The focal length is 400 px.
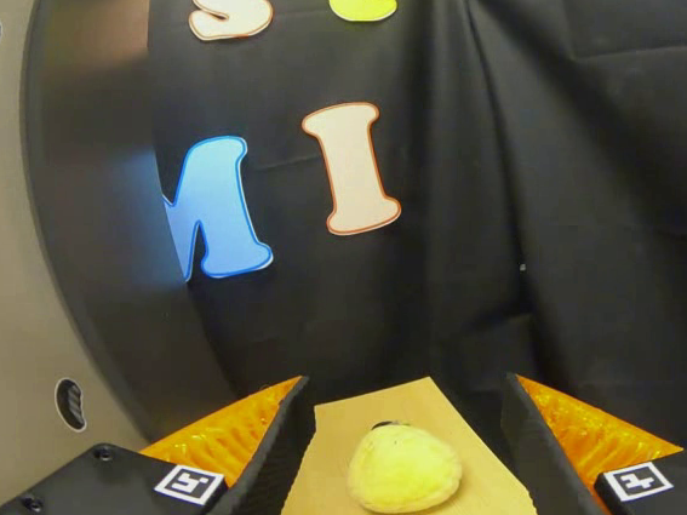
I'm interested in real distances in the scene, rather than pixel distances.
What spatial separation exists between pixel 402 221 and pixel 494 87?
39.1 centimetres

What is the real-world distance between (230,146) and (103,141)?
38.6cm

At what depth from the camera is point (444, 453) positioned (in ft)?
1.568

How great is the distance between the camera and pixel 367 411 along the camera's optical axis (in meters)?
0.755

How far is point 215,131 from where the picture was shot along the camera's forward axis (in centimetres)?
71.1

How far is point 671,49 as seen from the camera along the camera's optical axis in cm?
36.0

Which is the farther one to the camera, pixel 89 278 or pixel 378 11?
pixel 378 11

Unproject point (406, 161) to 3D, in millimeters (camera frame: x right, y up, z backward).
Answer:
(135, 236, -813)

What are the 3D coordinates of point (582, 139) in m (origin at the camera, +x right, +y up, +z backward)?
(0.434, 0.242, -0.583)

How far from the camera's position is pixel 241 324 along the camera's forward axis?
792mm

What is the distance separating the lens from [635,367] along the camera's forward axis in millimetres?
584

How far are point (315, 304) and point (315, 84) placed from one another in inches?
20.94

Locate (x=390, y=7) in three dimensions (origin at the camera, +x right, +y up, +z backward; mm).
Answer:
(89, 681, -751)

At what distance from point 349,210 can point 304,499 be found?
633 millimetres

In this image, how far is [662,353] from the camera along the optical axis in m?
0.530

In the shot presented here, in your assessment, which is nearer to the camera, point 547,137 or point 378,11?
point 547,137

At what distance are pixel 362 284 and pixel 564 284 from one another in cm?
42.3

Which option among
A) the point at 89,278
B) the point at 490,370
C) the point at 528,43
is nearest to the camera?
the point at 89,278

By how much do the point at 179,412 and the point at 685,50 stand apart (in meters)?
0.918

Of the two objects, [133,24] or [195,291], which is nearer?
[133,24]

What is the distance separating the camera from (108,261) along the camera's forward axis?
0.330 metres

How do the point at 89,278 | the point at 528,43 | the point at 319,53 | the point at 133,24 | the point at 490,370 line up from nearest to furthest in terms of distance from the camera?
the point at 89,278
the point at 133,24
the point at 528,43
the point at 319,53
the point at 490,370

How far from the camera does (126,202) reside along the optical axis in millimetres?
397
